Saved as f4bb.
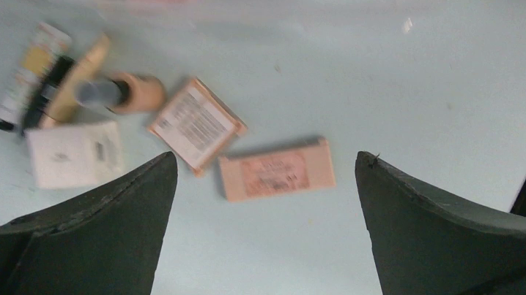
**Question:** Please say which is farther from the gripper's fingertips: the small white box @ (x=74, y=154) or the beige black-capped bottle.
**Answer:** small white box

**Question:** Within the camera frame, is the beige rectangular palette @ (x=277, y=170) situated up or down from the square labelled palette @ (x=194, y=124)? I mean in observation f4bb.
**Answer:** down

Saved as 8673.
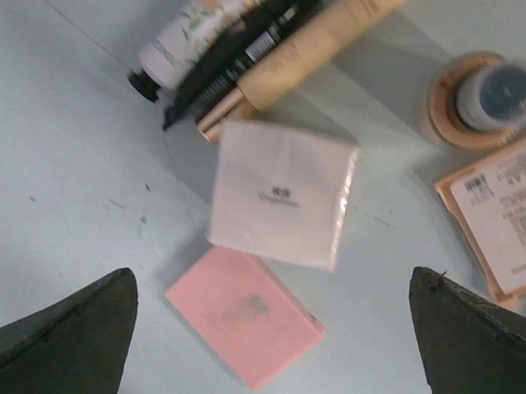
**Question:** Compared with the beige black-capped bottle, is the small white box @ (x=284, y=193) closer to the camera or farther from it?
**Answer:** farther

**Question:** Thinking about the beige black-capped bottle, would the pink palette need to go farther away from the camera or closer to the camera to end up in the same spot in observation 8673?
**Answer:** closer

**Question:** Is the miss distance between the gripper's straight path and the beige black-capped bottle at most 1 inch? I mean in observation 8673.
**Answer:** no

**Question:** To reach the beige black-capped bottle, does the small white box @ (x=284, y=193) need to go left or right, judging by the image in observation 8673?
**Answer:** right

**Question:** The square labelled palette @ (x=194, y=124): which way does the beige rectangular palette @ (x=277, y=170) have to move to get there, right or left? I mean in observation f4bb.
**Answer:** left

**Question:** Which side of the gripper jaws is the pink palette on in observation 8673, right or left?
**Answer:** left

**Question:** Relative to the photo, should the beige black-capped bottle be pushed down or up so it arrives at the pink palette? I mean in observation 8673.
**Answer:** down

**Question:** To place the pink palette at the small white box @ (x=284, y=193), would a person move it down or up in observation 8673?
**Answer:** up

